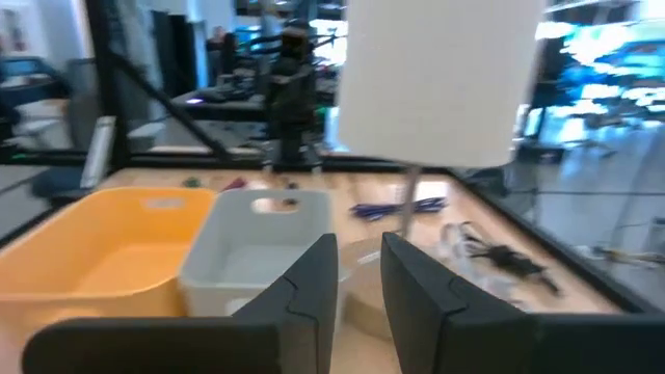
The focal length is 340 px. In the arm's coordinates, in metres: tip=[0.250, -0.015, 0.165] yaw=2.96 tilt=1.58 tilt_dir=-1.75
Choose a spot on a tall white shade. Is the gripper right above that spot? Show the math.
Tall white shade: pixel (436, 72)
Spot straight below the gripper: below the picture
Error right in the picture ≈ 0.059 m
Error up in the picture ≈ 0.147 m
Picture right, in the arm's axes = (cos(yaw), sin(yaw)) = (cos(2.96), sin(2.96)) = (-0.984, 0.181)
Picture up, in the arm's axes = (-sin(yaw), cos(yaw)) = (-0.181, -0.984)
Move = error right * picture right + error up * picture up = 0.059 * (-0.984, 0.181) + 0.147 * (-0.181, -0.984) = (-0.085, -0.134) m
Goal = tip + move = (0.250, -0.015) + (-0.085, -0.134) = (0.165, -0.149) m
Distance to move = sqrt((-0.085)^2 + (-0.134)^2) = 0.159 m
Lined up (within 0.02 m)? 0.159 >= 0.02, so no
